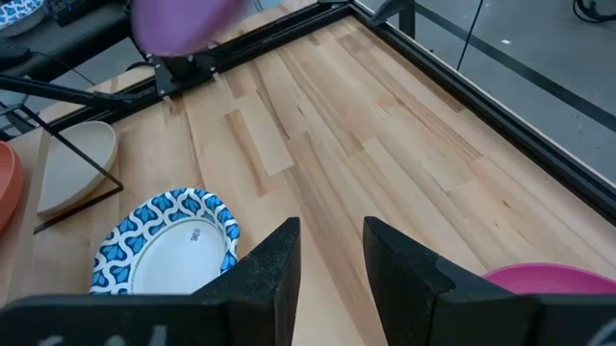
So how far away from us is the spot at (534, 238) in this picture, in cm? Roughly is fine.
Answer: approximately 32 cm
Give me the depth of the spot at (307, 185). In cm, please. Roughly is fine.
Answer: approximately 42 cm
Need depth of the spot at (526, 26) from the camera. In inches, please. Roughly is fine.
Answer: approximately 70 in
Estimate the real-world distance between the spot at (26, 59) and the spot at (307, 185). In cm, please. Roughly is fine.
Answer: approximately 80 cm
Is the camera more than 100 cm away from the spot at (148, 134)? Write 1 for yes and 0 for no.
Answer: 0
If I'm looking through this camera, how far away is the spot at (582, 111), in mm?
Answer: approximately 1364 mm
